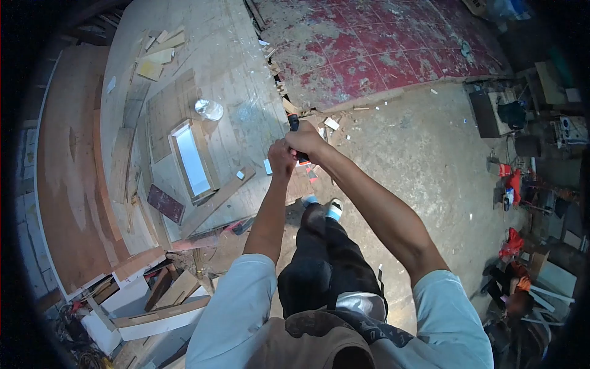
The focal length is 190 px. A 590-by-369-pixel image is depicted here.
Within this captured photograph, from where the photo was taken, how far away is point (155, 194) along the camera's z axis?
0.623 m

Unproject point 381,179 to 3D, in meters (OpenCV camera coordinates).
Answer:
(0.565, -0.087, 1.320)

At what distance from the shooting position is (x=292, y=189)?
2.069 feet

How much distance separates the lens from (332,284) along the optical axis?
19.70 inches

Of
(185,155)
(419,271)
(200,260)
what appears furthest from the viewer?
(200,260)

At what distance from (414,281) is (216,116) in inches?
27.27

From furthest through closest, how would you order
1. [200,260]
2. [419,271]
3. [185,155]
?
[200,260], [185,155], [419,271]

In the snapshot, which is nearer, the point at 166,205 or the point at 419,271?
the point at 419,271

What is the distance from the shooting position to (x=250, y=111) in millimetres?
590

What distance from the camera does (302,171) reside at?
61.3 cm

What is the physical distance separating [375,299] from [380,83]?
4.106 ft

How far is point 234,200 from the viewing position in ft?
2.108

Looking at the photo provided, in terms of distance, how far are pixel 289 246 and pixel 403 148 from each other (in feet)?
3.710

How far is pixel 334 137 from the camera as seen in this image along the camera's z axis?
4.168ft

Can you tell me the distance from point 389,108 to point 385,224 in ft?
4.047

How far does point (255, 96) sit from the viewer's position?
0.581 m

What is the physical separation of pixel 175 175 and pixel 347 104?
1.080 metres

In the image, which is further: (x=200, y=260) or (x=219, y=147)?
(x=200, y=260)

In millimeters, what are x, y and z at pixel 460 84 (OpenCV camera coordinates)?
(1358, -930, 1026)

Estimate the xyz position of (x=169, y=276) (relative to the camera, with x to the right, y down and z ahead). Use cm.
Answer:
(-135.6, 85.6, 139.0)

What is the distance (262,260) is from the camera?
29.7 centimetres

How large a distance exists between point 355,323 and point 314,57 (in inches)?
55.58
